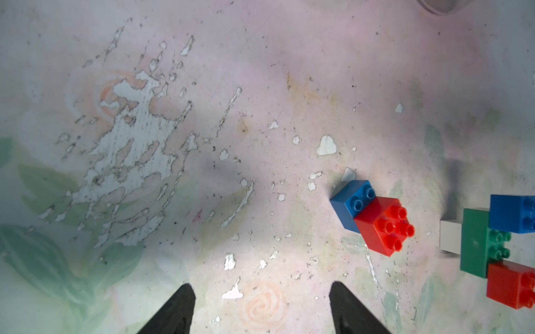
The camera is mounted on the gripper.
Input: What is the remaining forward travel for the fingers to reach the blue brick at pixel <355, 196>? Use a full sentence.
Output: In the gripper's forward direction, the gap from the tips to the blue brick at pixel <355, 196> measures 7.4 centimetres.
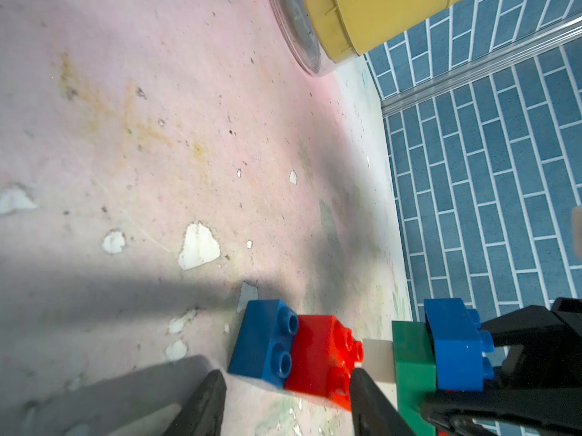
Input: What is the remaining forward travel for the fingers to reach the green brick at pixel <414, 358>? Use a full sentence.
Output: In the gripper's forward direction, the gap from the tips to the green brick at pixel <414, 358> measures 2.5 centimetres.
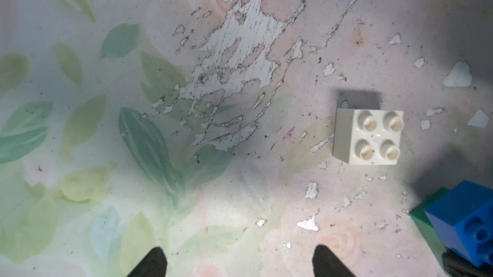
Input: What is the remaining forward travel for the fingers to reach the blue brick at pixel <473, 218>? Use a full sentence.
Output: In the gripper's forward direction, the gap from the tips to the blue brick at pixel <473, 218> measures 2.4 centimetres.
